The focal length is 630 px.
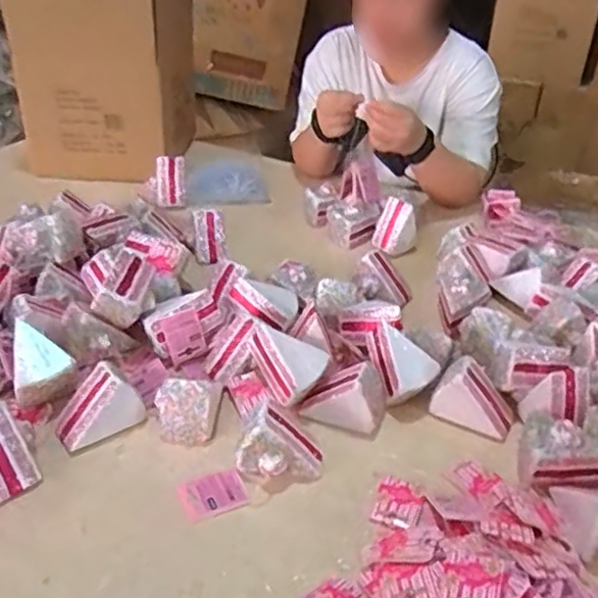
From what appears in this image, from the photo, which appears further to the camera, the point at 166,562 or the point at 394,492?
the point at 394,492

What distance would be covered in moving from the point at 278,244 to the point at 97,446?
569mm

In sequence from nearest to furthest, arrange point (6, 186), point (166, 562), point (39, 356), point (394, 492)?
point (166, 562)
point (394, 492)
point (39, 356)
point (6, 186)

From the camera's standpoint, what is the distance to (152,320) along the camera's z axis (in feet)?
2.58

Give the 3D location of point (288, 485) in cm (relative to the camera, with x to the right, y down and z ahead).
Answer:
(-1.1, 19.1, 64.3)

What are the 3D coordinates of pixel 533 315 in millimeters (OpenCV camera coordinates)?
(324, 23, 869)

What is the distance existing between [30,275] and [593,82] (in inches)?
85.82

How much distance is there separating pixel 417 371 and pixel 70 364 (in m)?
0.40

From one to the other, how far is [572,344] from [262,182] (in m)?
0.72

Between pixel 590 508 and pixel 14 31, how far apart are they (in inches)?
50.18

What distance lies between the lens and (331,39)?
135.2 cm

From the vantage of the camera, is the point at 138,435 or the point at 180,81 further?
the point at 180,81

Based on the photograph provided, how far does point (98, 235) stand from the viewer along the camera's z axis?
0.95 meters

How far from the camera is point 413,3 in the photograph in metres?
1.28

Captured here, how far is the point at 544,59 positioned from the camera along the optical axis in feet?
7.64

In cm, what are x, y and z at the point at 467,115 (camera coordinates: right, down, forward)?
(33.9, -36.8, 126.3)

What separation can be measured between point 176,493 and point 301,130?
90.5 centimetres

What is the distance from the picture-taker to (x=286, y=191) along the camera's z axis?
51.88 inches

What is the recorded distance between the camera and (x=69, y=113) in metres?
1.24

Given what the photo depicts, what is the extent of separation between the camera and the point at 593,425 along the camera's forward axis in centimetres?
66.6

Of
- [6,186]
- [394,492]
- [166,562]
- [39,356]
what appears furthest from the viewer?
[6,186]

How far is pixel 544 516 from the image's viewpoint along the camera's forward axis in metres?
0.60

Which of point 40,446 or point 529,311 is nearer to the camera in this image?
point 40,446
